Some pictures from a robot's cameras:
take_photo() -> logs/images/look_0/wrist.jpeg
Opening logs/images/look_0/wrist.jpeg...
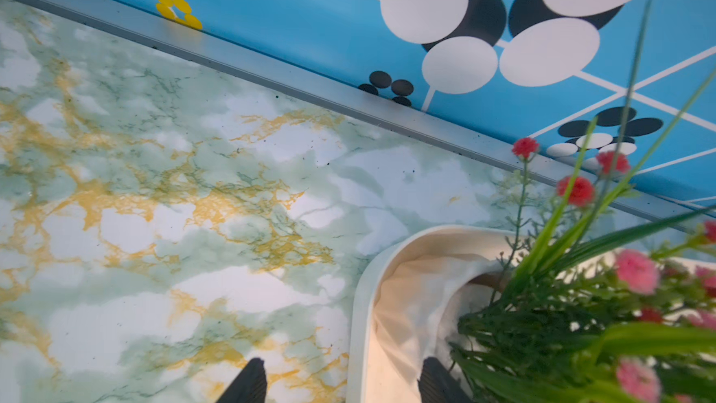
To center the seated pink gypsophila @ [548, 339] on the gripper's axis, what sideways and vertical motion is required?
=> Right by 0.081 m; up by 0.001 m.
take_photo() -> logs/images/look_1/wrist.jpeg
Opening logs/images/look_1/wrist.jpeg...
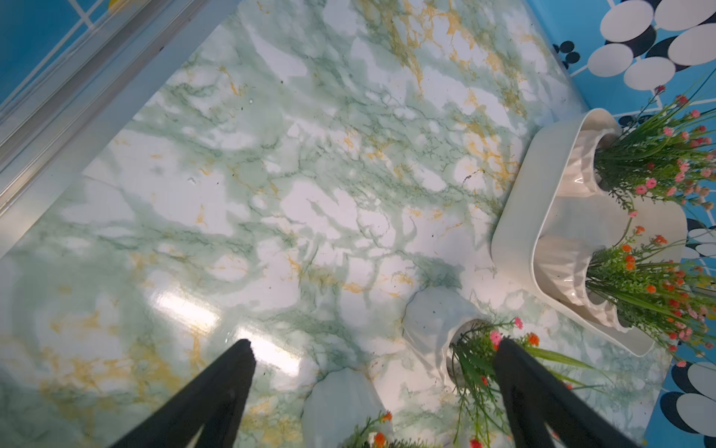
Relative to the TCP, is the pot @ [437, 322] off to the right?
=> Yes.
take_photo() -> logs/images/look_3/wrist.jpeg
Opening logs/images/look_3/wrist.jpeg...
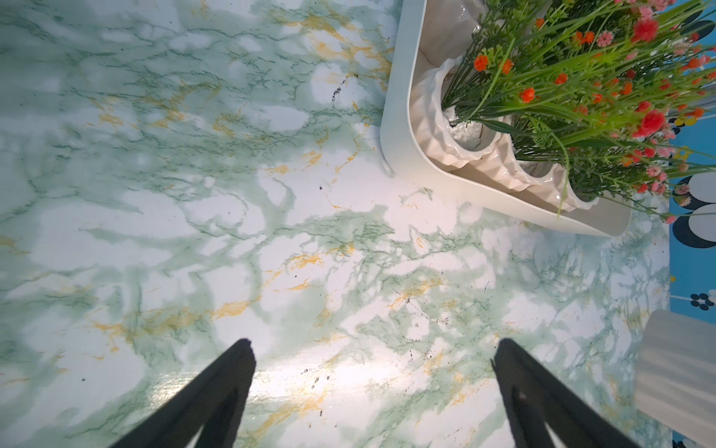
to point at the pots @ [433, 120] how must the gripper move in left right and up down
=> Right by 0.053 m; up by 0.057 m.
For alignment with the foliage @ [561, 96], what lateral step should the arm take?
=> Right by 0.122 m.
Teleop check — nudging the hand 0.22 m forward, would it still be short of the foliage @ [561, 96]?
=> No.
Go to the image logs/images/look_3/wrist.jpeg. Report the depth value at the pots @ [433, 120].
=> 0.207 m.
